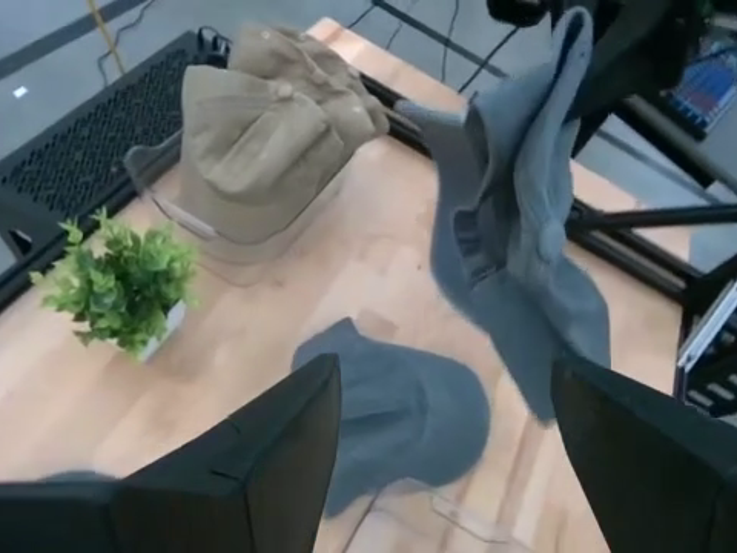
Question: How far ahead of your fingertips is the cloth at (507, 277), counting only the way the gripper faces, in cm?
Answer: 13.3 cm from the fingertips.

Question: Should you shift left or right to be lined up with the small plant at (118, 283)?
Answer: I'm going with left.

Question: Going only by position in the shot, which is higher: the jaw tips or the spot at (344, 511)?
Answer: In the shot, the jaw tips appear higher than the spot at (344, 511).

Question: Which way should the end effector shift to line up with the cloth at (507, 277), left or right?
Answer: right

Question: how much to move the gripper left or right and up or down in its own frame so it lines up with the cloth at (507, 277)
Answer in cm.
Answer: Move 4.5 cm right and 2.6 cm down.

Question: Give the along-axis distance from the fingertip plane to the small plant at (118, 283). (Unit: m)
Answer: Something like 0.270 m.

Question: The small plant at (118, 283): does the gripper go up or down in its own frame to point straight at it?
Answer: It's down.

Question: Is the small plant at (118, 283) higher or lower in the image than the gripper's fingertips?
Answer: The small plant at (118, 283) is higher in the image.

